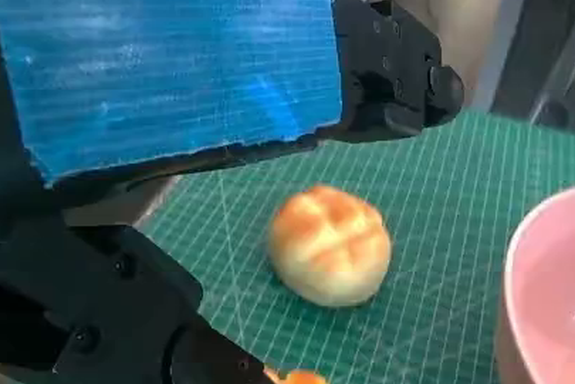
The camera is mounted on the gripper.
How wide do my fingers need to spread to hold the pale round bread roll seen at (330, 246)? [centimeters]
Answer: 7 cm
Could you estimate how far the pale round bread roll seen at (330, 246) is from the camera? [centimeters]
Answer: 32 cm
